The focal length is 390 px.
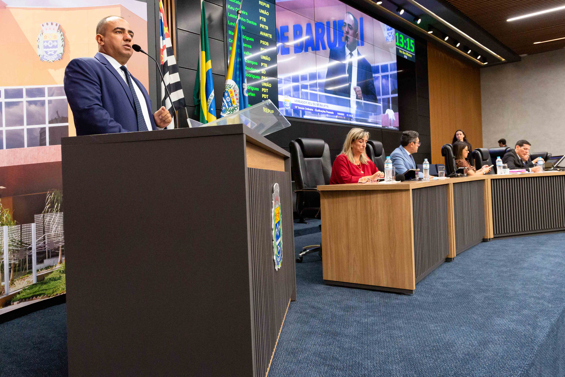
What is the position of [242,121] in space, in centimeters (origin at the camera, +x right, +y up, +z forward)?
(-14, 24, 138)

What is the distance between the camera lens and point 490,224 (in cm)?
376

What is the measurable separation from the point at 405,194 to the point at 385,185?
12cm

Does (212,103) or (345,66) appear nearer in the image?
(212,103)

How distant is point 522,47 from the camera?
30.4 feet

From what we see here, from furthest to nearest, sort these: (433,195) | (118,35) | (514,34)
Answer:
(514,34)
(433,195)
(118,35)

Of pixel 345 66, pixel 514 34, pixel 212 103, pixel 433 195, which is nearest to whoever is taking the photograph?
pixel 433 195

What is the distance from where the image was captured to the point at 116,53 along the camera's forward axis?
1632 mm

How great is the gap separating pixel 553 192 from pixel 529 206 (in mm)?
282

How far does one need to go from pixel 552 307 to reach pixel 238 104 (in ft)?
10.2

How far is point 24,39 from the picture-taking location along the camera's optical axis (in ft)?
7.44

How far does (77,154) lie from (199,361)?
619 mm

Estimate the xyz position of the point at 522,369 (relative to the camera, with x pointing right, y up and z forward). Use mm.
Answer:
(803, -605, 1301)

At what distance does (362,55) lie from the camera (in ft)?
21.6

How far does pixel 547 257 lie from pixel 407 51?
6.03 metres

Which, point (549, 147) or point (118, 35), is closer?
point (118, 35)

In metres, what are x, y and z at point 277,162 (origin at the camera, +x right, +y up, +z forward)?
(-0.02, 0.12, 1.81)

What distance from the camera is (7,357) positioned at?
1654 millimetres

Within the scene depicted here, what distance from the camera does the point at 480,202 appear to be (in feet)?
12.1

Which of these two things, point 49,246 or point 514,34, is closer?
point 49,246

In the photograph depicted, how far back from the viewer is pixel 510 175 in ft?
12.2

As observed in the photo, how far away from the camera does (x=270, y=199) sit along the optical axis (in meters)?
1.39

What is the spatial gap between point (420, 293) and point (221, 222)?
1.68 meters
